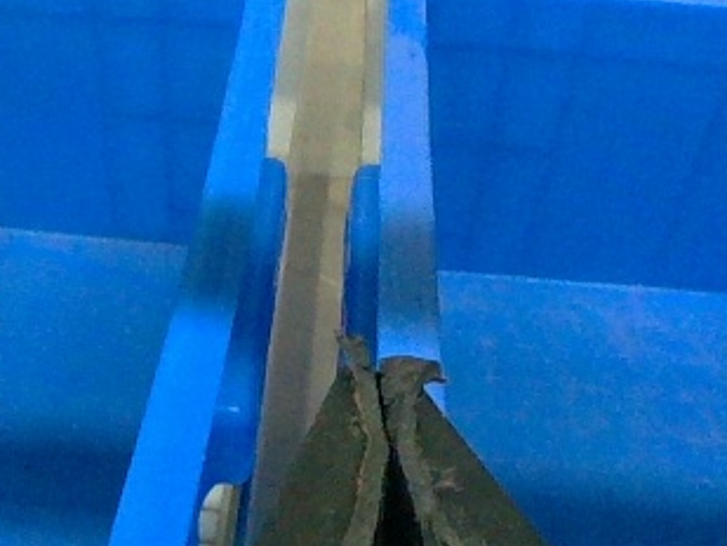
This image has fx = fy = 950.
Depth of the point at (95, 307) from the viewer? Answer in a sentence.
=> Relative to the camera, the point at (95, 307) sits at a depth of 0.428m.
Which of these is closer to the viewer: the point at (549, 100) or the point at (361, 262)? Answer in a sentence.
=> Of the point at (361, 262) and the point at (549, 100), the one nearer the lens is the point at (361, 262).
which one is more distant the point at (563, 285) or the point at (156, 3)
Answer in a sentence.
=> Checking the point at (563, 285) against the point at (156, 3), the farther from the camera turns out to be the point at (563, 285).
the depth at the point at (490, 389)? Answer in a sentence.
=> Seen from the camera, the point at (490, 389) lies at a depth of 0.424m.
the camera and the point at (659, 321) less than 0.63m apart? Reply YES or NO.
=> YES.
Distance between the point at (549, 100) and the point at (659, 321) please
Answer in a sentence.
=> The 3D distance between the point at (549, 100) and the point at (659, 321) comes to 0.132m.
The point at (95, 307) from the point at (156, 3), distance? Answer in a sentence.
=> The straight-line distance between the point at (95, 307) and the point at (156, 3) is 0.147m.
